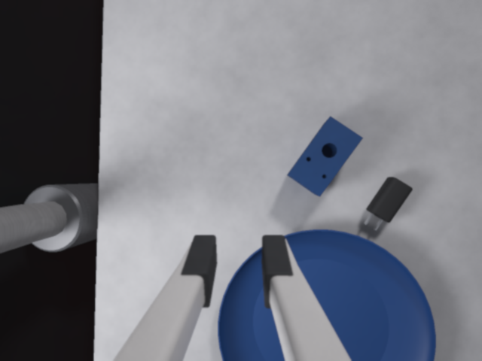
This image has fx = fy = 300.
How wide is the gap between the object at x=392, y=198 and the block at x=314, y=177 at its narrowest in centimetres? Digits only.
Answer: 6
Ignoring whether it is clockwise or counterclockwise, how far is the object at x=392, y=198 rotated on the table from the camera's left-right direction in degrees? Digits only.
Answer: 57
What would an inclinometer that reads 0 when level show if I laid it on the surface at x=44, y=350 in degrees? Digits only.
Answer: 90
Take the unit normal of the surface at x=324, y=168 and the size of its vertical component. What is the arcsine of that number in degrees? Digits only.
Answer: 90
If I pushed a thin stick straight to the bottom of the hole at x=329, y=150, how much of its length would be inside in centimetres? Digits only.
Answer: 3
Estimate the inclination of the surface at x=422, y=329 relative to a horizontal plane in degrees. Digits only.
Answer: 36
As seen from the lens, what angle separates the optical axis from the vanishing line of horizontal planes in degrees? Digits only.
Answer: 83
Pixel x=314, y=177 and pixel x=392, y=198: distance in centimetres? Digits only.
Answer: 10
